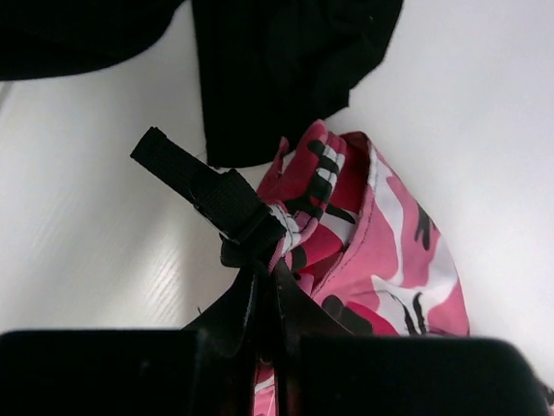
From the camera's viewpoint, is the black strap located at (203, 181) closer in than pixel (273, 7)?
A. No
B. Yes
B. Yes
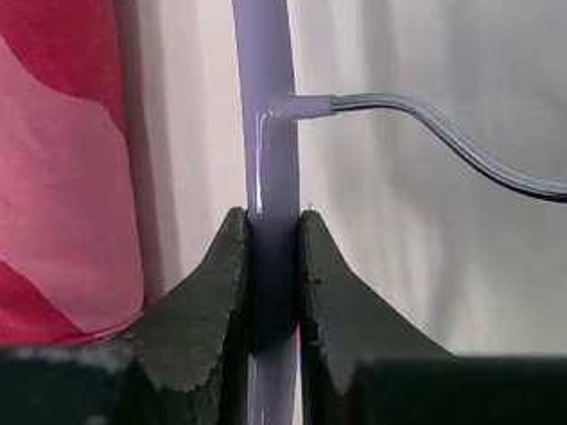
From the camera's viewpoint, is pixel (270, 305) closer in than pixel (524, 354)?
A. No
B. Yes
B. Yes
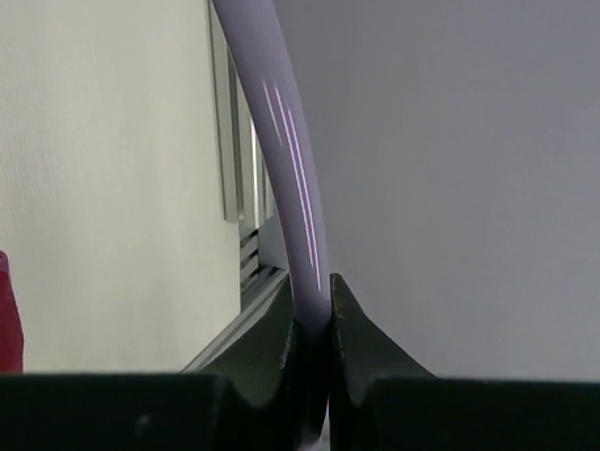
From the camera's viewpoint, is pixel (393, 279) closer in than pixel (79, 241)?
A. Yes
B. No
B. No
